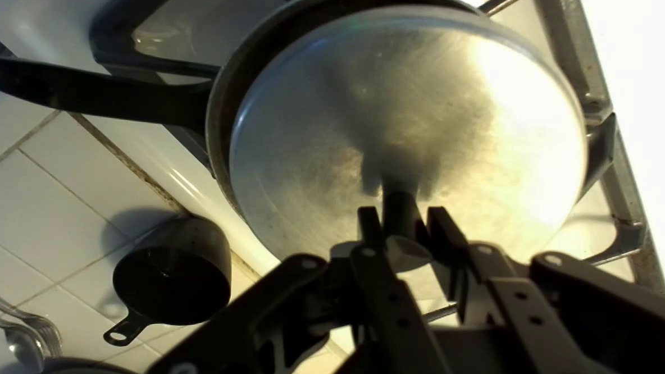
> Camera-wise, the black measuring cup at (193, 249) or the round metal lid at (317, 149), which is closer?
The round metal lid.
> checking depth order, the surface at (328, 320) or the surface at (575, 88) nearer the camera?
The surface at (328, 320).
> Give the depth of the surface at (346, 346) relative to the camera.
44.9 centimetres.
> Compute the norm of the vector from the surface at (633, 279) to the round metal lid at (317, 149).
36.4 centimetres.
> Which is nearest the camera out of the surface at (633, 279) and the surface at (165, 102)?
The surface at (165, 102).
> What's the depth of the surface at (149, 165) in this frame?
31.4 centimetres.
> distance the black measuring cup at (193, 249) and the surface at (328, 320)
21.8 centimetres.
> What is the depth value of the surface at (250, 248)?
36.3 centimetres.
